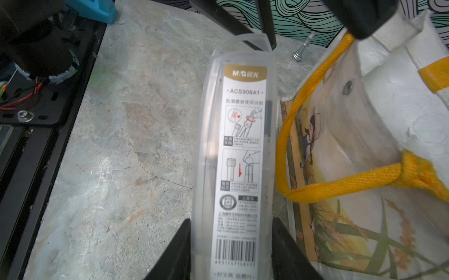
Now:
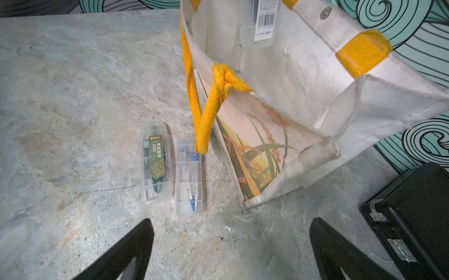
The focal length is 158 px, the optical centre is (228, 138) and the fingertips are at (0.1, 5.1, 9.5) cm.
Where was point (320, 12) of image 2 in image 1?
out of view
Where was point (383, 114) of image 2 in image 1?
out of view
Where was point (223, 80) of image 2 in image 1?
[417, 176]
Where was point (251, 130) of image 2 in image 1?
[371, 212]
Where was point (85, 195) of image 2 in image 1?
[158, 180]
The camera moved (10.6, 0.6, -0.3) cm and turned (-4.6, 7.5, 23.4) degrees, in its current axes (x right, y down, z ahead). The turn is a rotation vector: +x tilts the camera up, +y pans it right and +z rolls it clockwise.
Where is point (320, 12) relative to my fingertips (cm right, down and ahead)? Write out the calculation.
Same point in image 1: out of view, so can't triangulate
Depth ≈ 20.8 cm
Right of the camera ≈ 12.2 cm
Down from the camera ≈ -15.6 cm
From the fingertips = (right, down, depth) - fingertips = (12.2, -15.6, 20.8) - (0.1, 5.1, 9.5) = (12.1, -20.7, 11.3) cm
Between the fingers? no
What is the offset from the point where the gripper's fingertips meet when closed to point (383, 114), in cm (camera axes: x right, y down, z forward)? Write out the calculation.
Same point in image 1: out of view, so can't triangulate
Depth ≈ 14.1 cm
Right of the camera = (x - centre x) · depth / focal length = (383 - 228) · 14.1 / 158 = 13.8 cm
Down from the camera = (y - centre y) · depth / focal length = (114 - 138) · 14.1 / 158 = -2.1 cm
From the fingertips = (right, down, depth) - fingertips = (13.8, -2.1, 14.1) - (0.1, 5.1, 9.5) = (13.7, -7.2, 4.6) cm
Between the fingers? no
